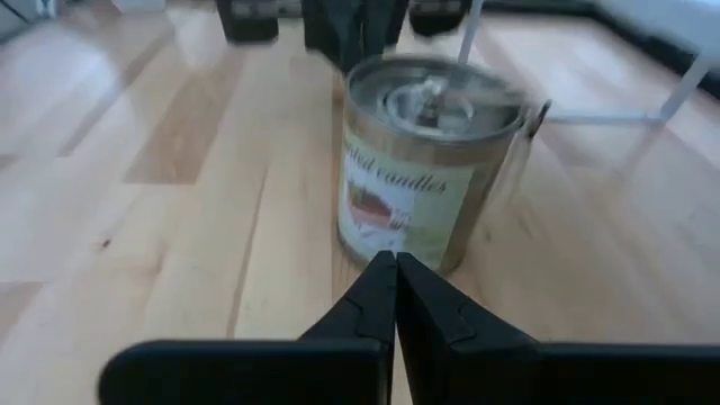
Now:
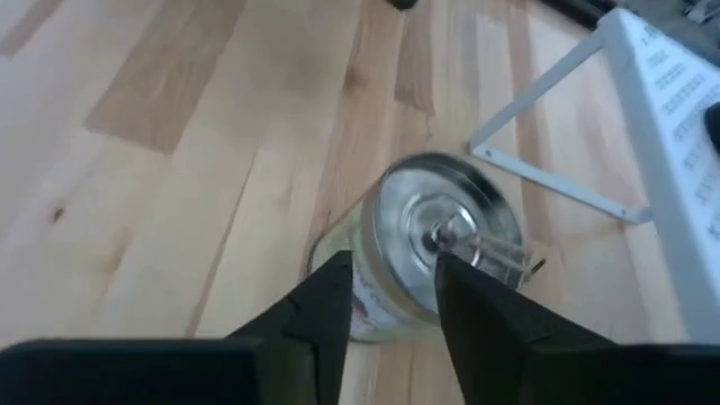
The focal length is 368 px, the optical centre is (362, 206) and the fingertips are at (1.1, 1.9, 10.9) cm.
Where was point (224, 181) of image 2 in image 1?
[243, 191]
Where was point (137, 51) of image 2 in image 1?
[159, 127]
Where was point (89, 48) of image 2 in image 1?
[123, 135]
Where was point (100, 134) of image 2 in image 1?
[136, 184]
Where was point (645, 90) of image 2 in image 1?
out of view
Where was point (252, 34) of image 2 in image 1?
[250, 94]
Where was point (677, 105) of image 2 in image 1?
out of view
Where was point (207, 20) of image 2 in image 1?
[210, 95]
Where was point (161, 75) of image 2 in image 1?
[178, 138]
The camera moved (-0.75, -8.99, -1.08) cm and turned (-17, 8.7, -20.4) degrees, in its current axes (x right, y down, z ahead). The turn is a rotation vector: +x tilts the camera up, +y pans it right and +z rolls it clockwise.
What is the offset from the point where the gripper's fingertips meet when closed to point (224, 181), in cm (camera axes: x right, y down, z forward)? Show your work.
In image 1: (243, 191)
Lens distortion: small
Without the rotation = (243, 191) rotated by (17, -8.7, 20.4) degrees = (202, 15)
Parallax in y = 15 - 181 = -166 px
Pixels from centre = 15 - 206 = -191 px
Depth = (focal length * move down - pixels from centre * move ahead) / parallax = (368 * (-8.99) - (-191) * (-1.08)) / (-166) = (-3308.32 - 206.28) / (-166) = -3514.6 / (-166) = 21.2 cm
Right of the camera = (x - centre x) * depth / focal length = (224 - 362) * 21.2 / 368 = -8.0 cm
Down from the camera = (y - centre y) * depth / focal length = (181 - 206) * 21.2 / 368 = -1.4 cm
From the fingertips = (right, down, depth) - fingertips = (-8.0, -1.4, 21.2) - (1.1, 1.9, 10.9) = (-9.1, -3.3, 10.3) cm
Between the fingers? no
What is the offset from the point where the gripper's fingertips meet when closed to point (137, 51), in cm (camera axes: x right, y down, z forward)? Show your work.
In image 1: (159, 127)
Lens distortion: small
Without the rotation = (159, 127) rotated by (17, -8.7, 20.4) degrees = (114, -115)
Parallax in y = -115 - 51 = -166 px
Pixels from centre = -115 - 206 = -321 px
Depth = (focal length * move down - pixels from centre * move ahead) / parallax = (368 * (-8.99) - (-321) * (-1.08)) / (-166) = (-3308.32 - 346.68) / (-166) = -3655 / (-166) = 22.0 cm
Right of the camera ~ -13.6 cm
Down from the camera ~ -9.4 cm
From the fingertips = (right, down, depth) - fingertips = (-13.6, -9.4, 22.0) - (1.1, 1.9, 10.9) = (-14.7, -11.3, 11.1) cm
Between the fingers? no
